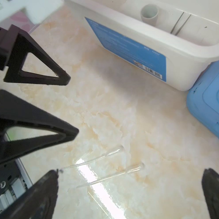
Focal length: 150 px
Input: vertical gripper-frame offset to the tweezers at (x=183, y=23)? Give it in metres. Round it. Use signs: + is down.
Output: -0.07
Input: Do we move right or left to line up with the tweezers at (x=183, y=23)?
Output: right
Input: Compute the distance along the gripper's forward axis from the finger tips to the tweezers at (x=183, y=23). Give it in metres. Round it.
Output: 0.34
